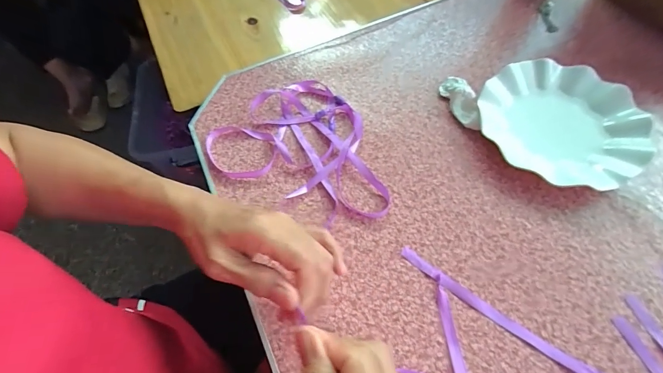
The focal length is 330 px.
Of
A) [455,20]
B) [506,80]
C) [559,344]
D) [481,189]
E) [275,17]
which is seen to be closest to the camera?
[559,344]

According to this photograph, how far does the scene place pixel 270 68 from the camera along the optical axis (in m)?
0.480

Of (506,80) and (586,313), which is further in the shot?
(506,80)

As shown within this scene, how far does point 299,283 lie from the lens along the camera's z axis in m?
0.229

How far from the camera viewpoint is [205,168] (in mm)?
403

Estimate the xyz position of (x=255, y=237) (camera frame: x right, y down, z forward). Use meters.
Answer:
(-0.054, 0.036, 0.234)

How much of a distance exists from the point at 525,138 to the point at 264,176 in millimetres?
313

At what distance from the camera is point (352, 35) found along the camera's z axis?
50.5cm

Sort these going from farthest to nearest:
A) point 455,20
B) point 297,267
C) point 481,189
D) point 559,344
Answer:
point 455,20
point 481,189
point 559,344
point 297,267

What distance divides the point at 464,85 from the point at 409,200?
0.173 meters

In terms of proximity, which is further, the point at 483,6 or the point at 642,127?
the point at 483,6

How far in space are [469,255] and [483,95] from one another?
20.3 cm

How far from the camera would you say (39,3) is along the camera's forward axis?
51.42 inches

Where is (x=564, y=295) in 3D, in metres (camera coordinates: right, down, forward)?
(0.223, 0.104, 0.312)

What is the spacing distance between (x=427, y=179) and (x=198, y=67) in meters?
0.419

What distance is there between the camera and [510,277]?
321mm

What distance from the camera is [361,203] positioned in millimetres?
371

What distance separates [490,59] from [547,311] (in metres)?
0.341

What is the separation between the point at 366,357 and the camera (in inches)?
7.72

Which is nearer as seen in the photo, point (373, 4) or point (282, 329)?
point (282, 329)

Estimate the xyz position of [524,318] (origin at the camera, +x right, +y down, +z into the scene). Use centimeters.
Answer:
(18.0, 12.2, 30.4)

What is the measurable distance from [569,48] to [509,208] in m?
0.288

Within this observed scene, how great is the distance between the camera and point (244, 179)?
392 millimetres
